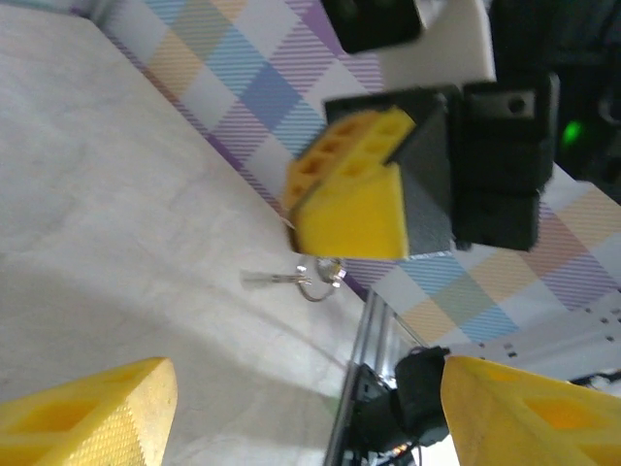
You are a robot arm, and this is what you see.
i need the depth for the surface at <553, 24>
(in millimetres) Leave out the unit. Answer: 178
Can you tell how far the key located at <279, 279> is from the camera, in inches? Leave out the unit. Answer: 23
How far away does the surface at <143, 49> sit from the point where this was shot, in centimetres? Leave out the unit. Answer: 71
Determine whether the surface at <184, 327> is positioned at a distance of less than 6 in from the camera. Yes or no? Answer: No.
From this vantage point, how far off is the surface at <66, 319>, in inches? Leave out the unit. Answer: 13
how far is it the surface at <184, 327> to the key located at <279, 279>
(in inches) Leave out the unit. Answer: 8
